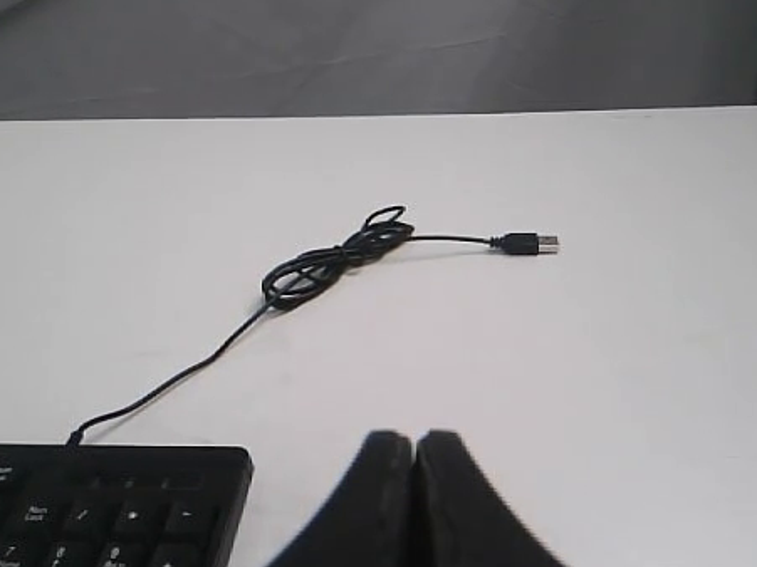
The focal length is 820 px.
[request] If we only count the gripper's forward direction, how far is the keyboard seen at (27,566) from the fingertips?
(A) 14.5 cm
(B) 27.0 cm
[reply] (A) 14.5 cm
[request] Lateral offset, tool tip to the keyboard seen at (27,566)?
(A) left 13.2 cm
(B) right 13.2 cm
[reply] (A) left 13.2 cm
